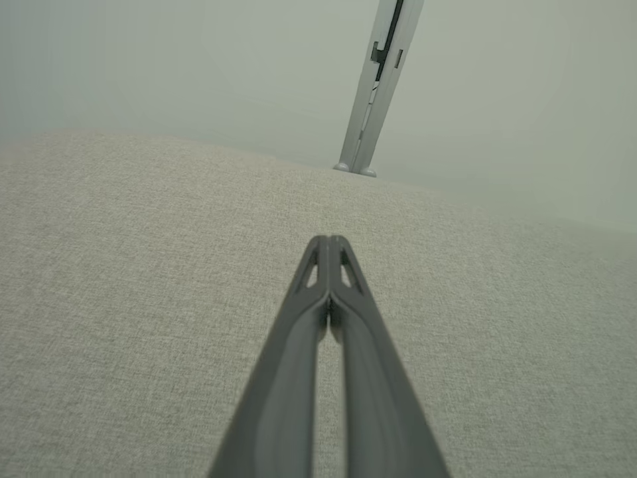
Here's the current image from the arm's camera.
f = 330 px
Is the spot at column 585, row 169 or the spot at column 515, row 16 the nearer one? the spot at column 515, row 16
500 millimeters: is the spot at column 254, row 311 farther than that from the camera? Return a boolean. false
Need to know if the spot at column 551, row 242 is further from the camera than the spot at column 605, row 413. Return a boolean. true
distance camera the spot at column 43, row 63 about 626 millimeters
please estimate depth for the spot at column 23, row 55 about 615 millimeters
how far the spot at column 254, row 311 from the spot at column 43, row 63 about 774 millimeters
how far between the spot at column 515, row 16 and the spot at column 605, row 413 about 688 millimeters
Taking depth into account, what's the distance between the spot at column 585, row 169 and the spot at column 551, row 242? about 584 millimeters
